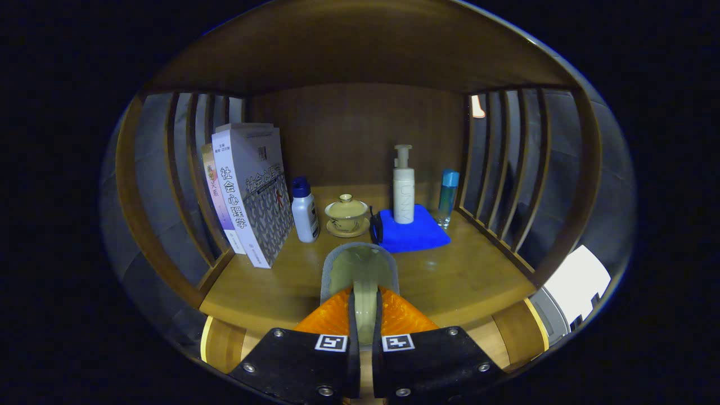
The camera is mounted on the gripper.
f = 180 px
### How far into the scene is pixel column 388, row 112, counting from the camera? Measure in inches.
About 13.8 inches.

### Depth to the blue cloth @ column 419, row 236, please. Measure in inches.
12.6 inches.

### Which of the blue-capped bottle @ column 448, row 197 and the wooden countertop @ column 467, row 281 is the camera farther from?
The farther one is the blue-capped bottle.

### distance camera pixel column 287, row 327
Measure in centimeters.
The depth is 16.7 centimeters.

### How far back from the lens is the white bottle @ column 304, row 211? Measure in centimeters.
It's 30.5 centimeters away.

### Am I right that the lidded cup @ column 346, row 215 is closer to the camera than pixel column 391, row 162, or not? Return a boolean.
true

